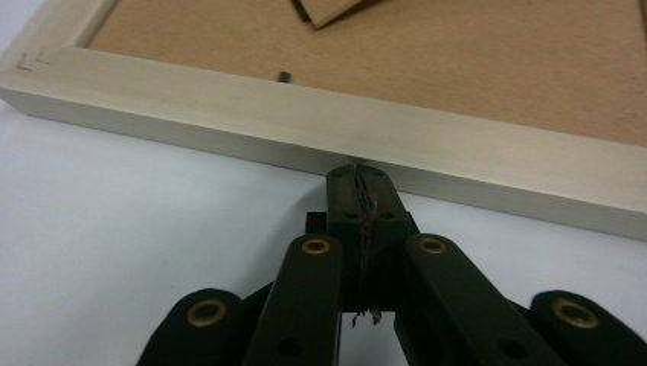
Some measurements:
For this image, determine the depth of the surface at [316, 125]. A rough figure will do. Use a full sentence. Answer: Along the camera's viewing axis, the surface at [316, 125] is 12 cm out.
Which of the surface at [365, 29] and the surface at [289, 226] is the camera farther from? Use a full sentence. Answer: As for the surface at [365, 29] and the surface at [289, 226], the farther away is the surface at [365, 29].
Guess how far the surface at [380, 215] is from the lens. A rough figure will do. Use a full sentence. Answer: The image puts the surface at [380, 215] at a depth of 8 cm.
If you stretched a string from the surface at [223, 209] straight to the surface at [289, 226], how long would it be? A rough figure will do. Use a full sentence. Answer: The real-world distance between the surface at [223, 209] and the surface at [289, 226] is approximately 3 cm.
What distance separates the surface at [223, 209] from the camera? A rough figure will do. Use a full sentence. Answer: Measured from the camera, the surface at [223, 209] is 14 cm away.
Looking at this photo, what's the depth of the surface at [528, 217]? A rough figure will do. Use a full sentence. Answer: Measured from the camera, the surface at [528, 217] is 13 cm away.
